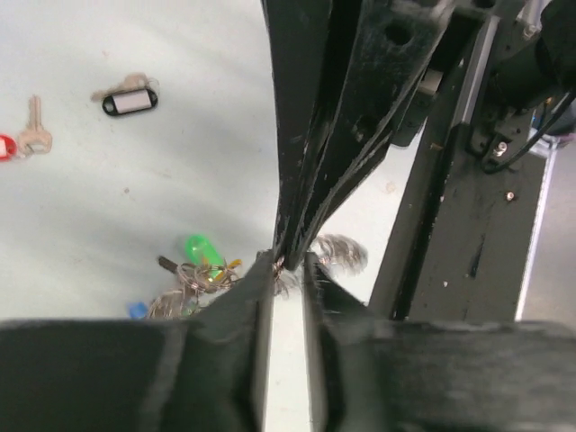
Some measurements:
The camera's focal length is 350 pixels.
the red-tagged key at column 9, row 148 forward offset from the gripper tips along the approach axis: 14.9 cm
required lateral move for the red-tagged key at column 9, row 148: left
